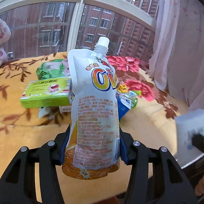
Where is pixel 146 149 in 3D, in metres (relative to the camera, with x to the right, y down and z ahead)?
(0.038, 0.039, 0.068)

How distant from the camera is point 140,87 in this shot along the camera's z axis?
49.0cm

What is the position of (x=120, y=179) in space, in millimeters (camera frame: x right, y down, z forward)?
(40, 150, 141)

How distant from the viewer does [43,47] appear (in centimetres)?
53.7

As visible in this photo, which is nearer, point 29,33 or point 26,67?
point 26,67

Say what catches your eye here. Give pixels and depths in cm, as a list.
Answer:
- orange-drink pouch (93, 110): 7.9 cm
- green carton (46, 94): 20.3 cm
- bed (15, 135): 13.8 cm

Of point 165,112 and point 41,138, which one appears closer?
point 41,138

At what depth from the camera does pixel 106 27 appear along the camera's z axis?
595mm

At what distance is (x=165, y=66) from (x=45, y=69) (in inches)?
26.88

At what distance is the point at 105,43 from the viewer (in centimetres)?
11.7

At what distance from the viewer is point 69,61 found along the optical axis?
96mm

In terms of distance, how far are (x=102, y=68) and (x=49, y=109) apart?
0.20 metres

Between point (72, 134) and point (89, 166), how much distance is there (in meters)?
0.03

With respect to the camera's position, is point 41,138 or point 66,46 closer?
point 41,138

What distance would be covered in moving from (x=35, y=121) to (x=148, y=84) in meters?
0.61

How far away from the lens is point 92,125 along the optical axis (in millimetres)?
76

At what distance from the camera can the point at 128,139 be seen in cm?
8.5

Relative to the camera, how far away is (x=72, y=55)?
98 mm
